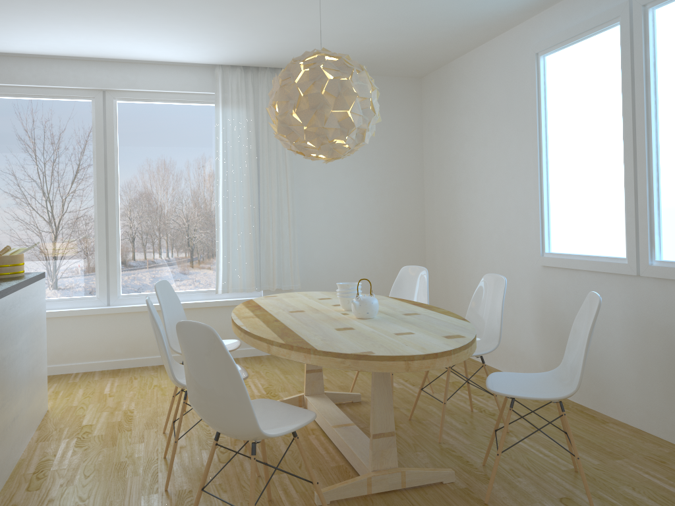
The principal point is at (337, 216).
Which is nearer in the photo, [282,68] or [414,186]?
[282,68]

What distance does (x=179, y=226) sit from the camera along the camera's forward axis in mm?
5380

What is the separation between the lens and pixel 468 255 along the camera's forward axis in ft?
17.1

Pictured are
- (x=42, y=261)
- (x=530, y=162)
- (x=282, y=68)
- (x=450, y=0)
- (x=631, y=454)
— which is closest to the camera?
(x=631, y=454)

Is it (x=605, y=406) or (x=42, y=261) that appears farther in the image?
(x=42, y=261)

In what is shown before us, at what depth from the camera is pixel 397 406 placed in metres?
3.89

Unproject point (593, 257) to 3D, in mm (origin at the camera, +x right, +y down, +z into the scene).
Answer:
(1611, 259, 3670)

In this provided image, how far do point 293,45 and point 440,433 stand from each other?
3182 millimetres

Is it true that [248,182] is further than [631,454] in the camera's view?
Yes

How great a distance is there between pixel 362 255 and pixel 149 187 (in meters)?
2.13

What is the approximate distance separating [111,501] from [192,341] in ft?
3.63

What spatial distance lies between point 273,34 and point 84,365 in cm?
322

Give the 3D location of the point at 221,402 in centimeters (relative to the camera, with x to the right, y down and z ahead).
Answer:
(-42, 68, 212)

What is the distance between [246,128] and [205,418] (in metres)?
3.55

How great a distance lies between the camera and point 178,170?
5382mm

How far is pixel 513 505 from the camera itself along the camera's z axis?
2.53 metres

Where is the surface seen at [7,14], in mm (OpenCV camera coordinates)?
(-2235, -1365, 3953)

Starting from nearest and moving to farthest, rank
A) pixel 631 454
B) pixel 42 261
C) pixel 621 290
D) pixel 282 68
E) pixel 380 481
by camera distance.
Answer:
pixel 380 481 → pixel 631 454 → pixel 621 290 → pixel 42 261 → pixel 282 68

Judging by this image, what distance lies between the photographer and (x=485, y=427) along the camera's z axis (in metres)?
3.48

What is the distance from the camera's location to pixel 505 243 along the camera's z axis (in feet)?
15.2

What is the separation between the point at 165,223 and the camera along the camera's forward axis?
534 centimetres

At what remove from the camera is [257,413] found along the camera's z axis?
2444 millimetres

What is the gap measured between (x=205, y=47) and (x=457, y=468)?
365 centimetres
